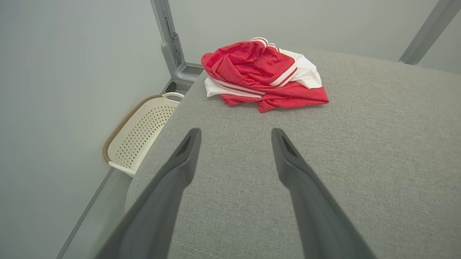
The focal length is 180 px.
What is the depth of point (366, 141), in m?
0.25
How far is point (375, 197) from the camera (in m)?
0.21
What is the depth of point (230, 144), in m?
0.27
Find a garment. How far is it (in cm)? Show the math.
Location: (264, 75)
Edges: (204, 83), (316, 67)
Apparent size = sqrt((316 - 204)^2 + (83 - 67)^2) = 113 px
Actual size ≈ 20.7 cm
Distance = focal length * actual size / apparent size = 180 * 20.7 / 113 = 33.0 cm
